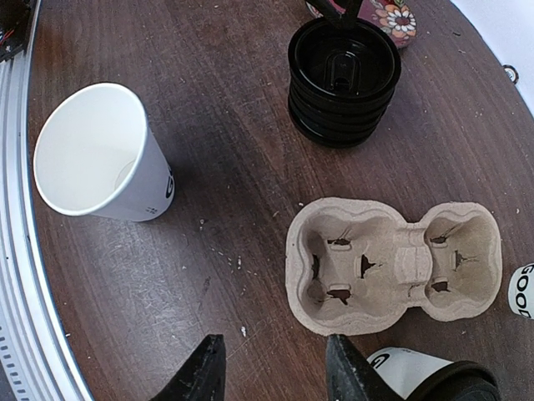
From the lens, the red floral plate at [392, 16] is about 31cm away.
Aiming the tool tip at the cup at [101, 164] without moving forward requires 15cm to the left and 3cm up.
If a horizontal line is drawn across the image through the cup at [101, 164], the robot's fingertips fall below it.
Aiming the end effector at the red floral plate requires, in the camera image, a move up.
